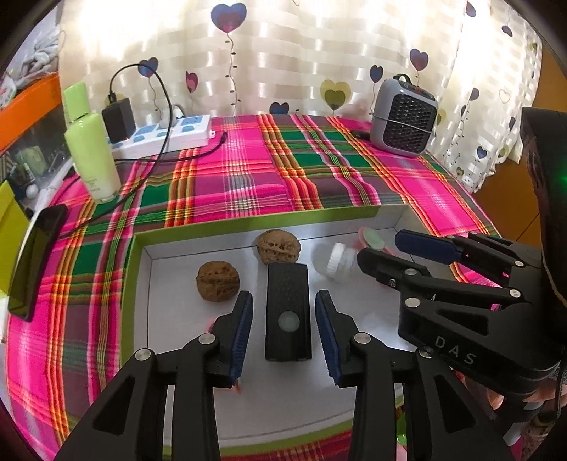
Work out whether the plaid-covered worktop @ (248,170) or the white capped bottle @ (335,262) is the more distant one.
Answer:
The plaid-covered worktop
Work out whether the spot at (436,255) or the spot at (246,188) is the more distant one.
Answer:
The spot at (246,188)
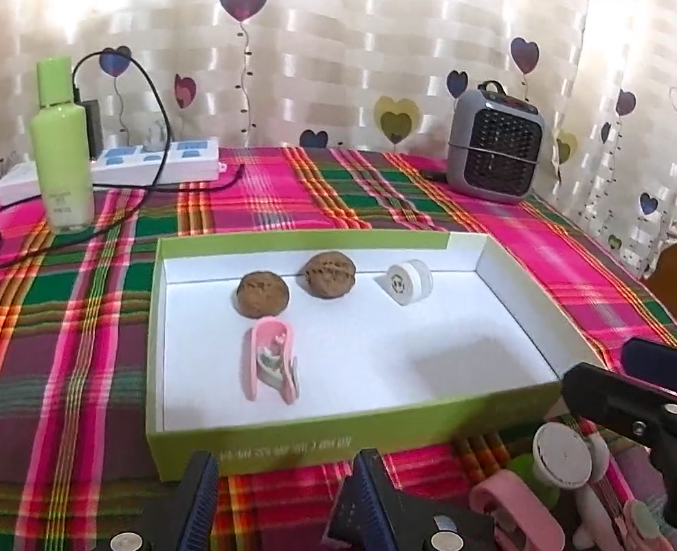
Work out whether the tray @ (354,430) or the spot at (406,53) is the more distant one.
Answer:
The spot at (406,53)
Work out whether the spot at (160,211) or the pink clip @ (273,366) is the more distant one.
Answer:
The spot at (160,211)
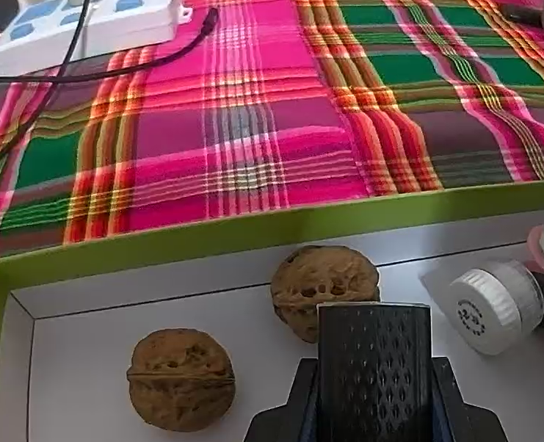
Work out whether the shallow box @ (300,217) or the spot at (356,437) is the more distant one.
Answer:
The shallow box @ (300,217)
Work out whether the spot at (47,61) or the small white-capped jar @ (495,309) is the more distant one.
Answer:
The spot at (47,61)
